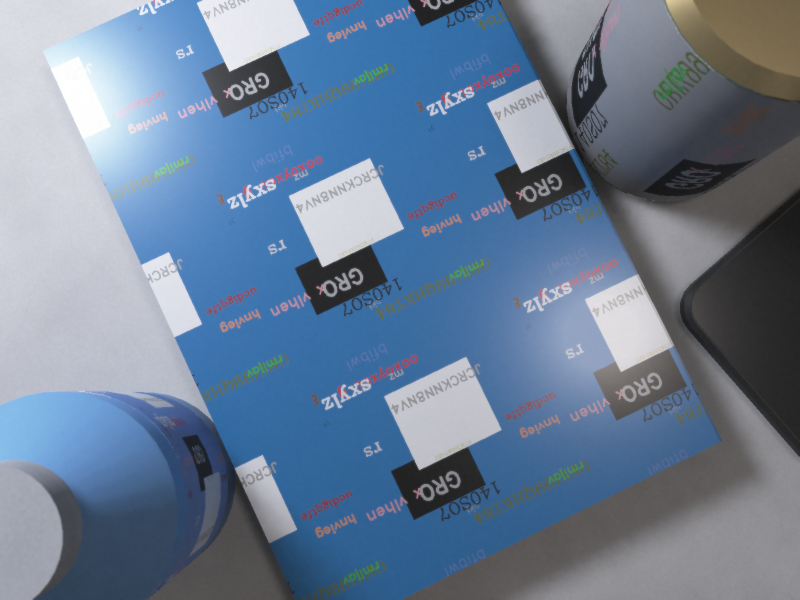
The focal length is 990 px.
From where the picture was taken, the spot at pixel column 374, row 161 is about 31.7 cm away.
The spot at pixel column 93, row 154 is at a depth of 31.6 cm.
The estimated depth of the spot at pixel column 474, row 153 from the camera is 31.7 cm.
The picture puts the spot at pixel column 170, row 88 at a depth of 31.8 cm.
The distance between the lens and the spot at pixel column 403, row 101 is 31.9 cm.
